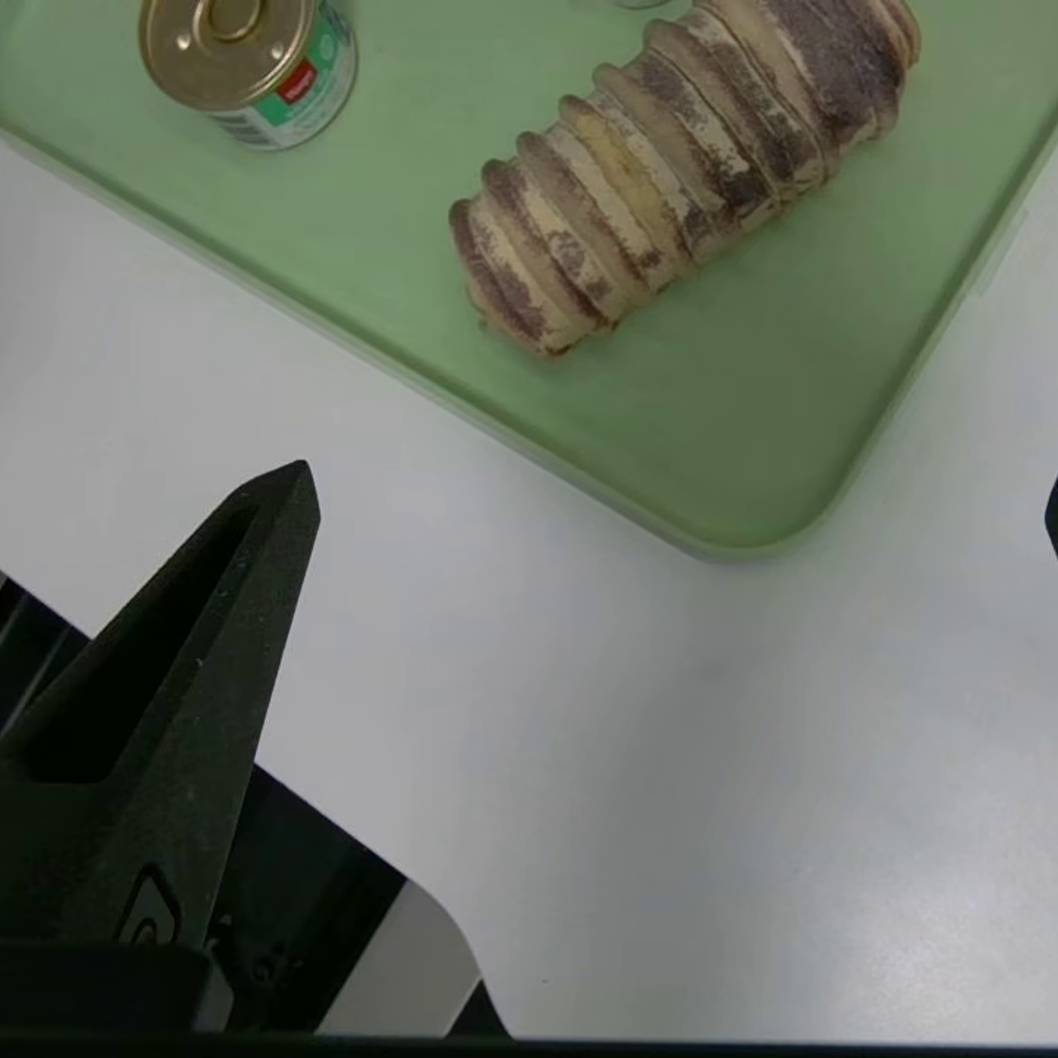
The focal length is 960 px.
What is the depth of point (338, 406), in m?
0.336
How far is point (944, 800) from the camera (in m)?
0.281
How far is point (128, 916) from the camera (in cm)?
7.3
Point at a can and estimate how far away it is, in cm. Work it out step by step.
Pixel: (246, 56)
Edges: (149, 74), (354, 74)
Size in the image = 354 - 149 = 205 px
Real size ≈ 6.8 cm
Depth = focal length * real size / size in the image = 960 * 6.8 / 205 = 31.8 cm
